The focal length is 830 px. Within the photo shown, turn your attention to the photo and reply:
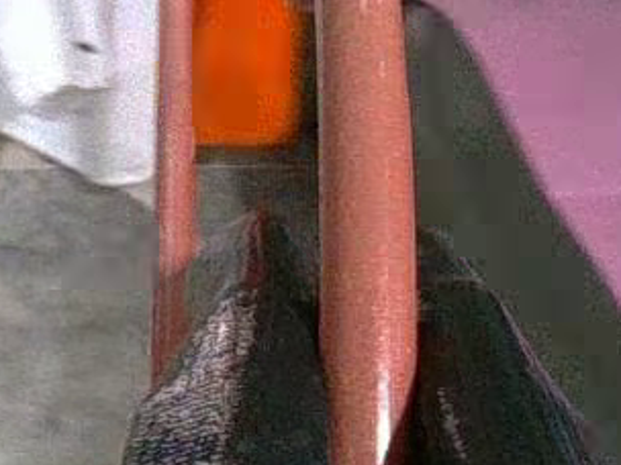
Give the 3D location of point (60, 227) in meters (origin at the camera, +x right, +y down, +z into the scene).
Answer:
(-0.315, -0.007, 1.026)

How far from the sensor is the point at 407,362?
0.217 feet

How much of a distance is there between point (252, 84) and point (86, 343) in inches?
13.39

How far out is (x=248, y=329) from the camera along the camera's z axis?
0.07 meters

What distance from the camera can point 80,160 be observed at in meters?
1.00

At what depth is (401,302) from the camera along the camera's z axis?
67 millimetres

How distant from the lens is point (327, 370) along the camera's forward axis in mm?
66

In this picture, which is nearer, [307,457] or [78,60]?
[307,457]

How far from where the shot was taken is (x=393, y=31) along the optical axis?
0.07m

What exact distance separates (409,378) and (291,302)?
0.01 m

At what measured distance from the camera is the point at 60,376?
88.0 centimetres

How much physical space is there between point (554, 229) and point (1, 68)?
0.59 meters

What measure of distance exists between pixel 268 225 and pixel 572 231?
517 millimetres

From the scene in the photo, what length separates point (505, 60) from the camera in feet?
2.15

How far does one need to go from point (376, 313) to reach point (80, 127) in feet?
2.98

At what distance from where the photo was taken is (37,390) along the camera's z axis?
2.837 ft

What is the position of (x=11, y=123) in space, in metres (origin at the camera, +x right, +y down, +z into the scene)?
(-0.385, -0.141, 1.046)

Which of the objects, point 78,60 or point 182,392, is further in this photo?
point 78,60

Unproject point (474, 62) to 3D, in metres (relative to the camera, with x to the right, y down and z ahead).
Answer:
(0.126, -0.132, 0.651)
